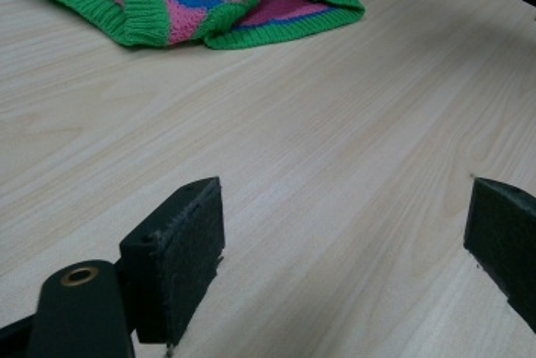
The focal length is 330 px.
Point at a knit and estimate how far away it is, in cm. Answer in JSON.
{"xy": [232, 20], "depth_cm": 22.4}
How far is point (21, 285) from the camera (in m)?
0.120
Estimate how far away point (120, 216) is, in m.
0.142
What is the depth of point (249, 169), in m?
0.170
